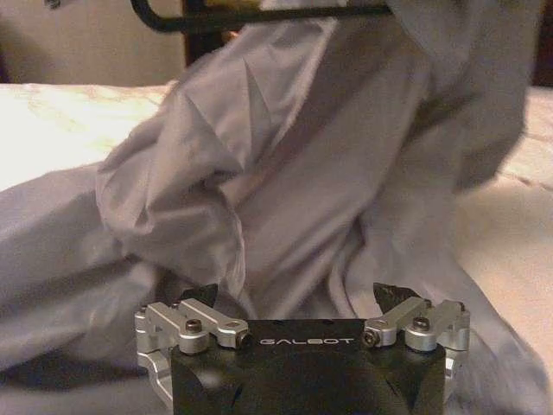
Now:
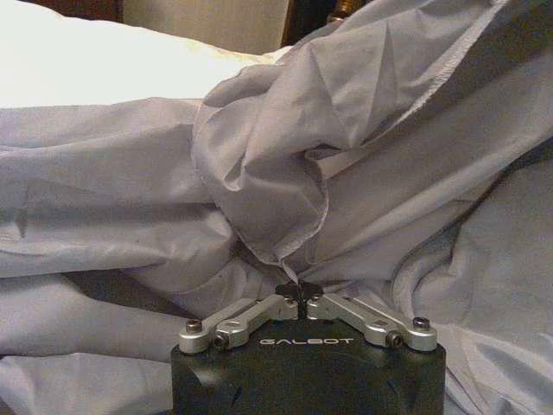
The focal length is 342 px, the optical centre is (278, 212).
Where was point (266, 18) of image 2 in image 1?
[163, 41]
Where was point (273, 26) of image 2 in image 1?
[172, 47]
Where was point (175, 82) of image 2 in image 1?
[82, 137]
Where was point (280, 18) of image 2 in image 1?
[177, 38]
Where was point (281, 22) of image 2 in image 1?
[178, 41]
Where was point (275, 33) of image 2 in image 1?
[176, 49]
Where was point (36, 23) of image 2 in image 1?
out of view
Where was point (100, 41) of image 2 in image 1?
out of view
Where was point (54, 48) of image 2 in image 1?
out of view
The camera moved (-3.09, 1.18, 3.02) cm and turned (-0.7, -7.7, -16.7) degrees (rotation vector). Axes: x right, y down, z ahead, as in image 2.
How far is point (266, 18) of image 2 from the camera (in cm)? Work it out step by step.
In image 1: (163, 41)
Lens distortion: small
Corrected for the turn = (163, 41) rotated by (0.7, 7.7, 16.7) degrees = (264, 21)
Disparity in y = 21 - 18 = 3 px, too small to triangulate
Estimated depth ≈ 346.9 cm
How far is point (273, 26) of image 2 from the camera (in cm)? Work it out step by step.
In image 1: (172, 47)
Lens distortion: small
Corrected for the turn = (172, 47) rotated by (0.7, 7.7, 16.7) degrees = (270, 29)
Disparity in x = 270 - 273 = -3 px, too small to triangulate
Estimated depth ≈ 354.2 cm
